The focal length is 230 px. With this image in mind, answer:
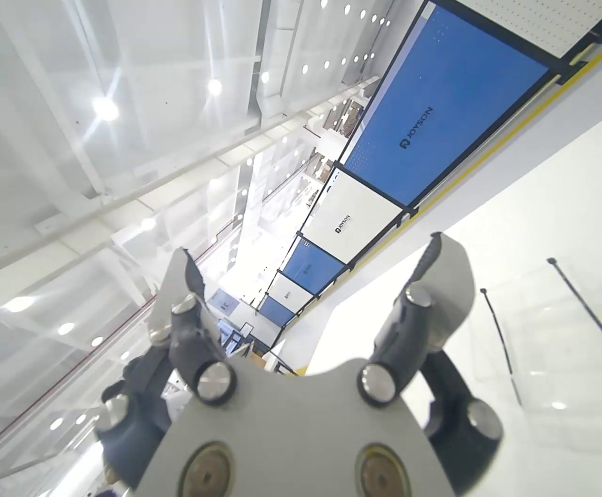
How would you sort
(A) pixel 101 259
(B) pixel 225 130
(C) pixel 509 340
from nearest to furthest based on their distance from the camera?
1. (C) pixel 509 340
2. (A) pixel 101 259
3. (B) pixel 225 130

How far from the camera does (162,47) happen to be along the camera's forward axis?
20.189ft

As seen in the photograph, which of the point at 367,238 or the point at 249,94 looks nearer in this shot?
the point at 367,238

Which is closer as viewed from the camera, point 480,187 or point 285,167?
point 480,187

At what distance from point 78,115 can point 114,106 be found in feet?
2.99

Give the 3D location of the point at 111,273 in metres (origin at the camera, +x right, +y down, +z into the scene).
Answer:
(-6.757, 1.255, 7.234)

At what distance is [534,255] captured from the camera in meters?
0.25

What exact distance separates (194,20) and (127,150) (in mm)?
4548

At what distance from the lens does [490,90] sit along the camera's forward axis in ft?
5.96

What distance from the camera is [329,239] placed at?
3318mm

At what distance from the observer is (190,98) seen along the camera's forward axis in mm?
7622

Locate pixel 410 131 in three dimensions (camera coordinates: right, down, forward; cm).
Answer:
(106.5, -106.8, 212.6)

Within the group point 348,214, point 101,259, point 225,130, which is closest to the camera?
point 348,214

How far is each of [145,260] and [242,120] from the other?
272.32 inches

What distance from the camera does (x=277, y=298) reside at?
4.93 meters

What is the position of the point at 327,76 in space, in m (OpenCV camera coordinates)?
(1.174, -8.336, 10.919)

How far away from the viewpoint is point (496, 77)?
1.76 metres

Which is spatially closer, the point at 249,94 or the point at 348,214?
the point at 348,214

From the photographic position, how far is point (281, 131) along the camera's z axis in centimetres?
993.5

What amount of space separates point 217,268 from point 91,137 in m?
6.36

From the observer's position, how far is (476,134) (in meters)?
2.00

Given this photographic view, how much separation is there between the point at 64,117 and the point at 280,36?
307.20 inches

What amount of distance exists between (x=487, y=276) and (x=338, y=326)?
487mm
